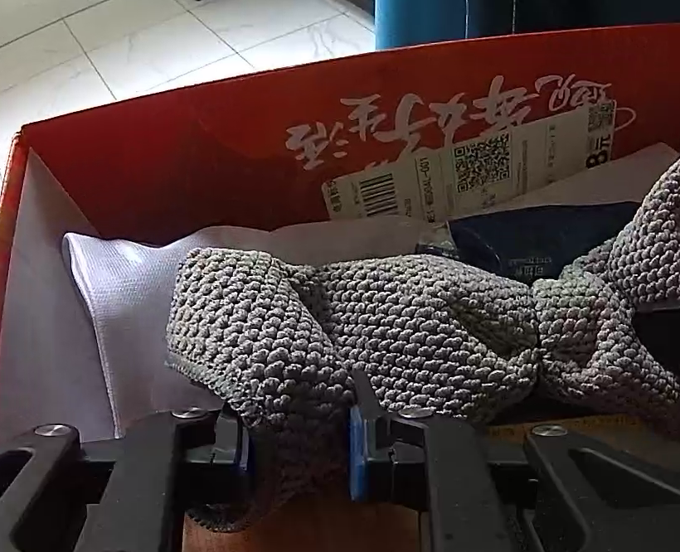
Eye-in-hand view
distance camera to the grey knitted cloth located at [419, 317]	16.2 cm
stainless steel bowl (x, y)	not in frame
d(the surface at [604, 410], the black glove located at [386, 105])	not visible
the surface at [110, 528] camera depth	6.8 cm
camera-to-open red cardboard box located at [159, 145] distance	20.6 cm
